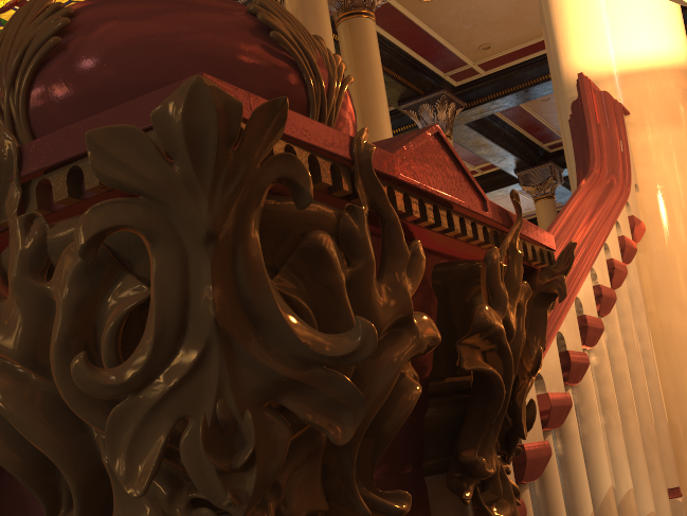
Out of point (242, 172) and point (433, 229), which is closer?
point (242, 172)

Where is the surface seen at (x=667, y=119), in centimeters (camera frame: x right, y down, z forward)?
(77, -33, 219)

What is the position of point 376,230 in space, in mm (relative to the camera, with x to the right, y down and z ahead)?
(22, -17, 597)

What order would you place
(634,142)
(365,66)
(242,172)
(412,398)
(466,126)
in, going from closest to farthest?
(242,172) < (412,398) < (634,142) < (365,66) < (466,126)

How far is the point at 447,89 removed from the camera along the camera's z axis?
11763 mm

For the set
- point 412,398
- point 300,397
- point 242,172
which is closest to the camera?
point 242,172

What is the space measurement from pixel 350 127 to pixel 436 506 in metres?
0.30

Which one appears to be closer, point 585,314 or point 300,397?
point 300,397

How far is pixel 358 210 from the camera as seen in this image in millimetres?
511

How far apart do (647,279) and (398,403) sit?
67.8 inches

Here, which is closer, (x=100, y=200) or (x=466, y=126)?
(x=100, y=200)

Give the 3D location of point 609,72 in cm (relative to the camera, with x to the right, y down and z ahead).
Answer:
(64, -45, 224)

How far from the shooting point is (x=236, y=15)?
25.5 inches

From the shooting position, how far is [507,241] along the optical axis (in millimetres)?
682

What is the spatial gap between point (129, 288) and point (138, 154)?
75 mm

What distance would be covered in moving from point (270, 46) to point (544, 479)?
2.80 ft

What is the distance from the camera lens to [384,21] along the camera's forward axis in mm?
10576

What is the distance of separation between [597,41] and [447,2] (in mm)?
8404

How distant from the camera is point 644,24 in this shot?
2.24 m

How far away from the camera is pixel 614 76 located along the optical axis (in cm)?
223

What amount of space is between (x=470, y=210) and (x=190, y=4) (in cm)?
23

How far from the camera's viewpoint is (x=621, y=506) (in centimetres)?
159

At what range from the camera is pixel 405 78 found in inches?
454
